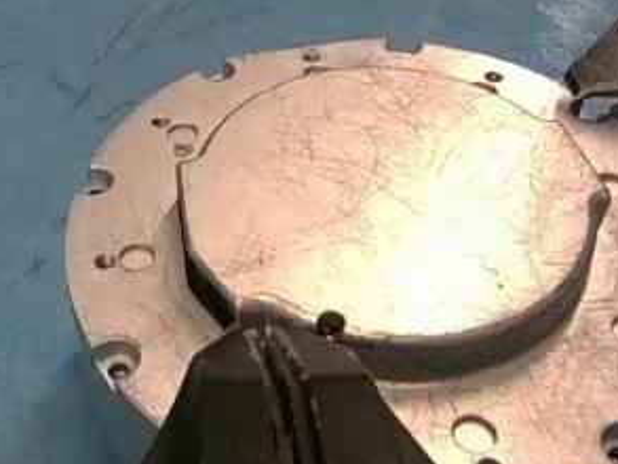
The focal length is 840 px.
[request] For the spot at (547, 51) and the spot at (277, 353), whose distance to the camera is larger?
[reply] spot at (547, 51)
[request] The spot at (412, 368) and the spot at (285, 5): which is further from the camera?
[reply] spot at (285, 5)
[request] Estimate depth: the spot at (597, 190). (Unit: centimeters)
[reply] 13.0
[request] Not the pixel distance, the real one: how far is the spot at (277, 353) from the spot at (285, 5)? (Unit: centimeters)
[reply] 20.4
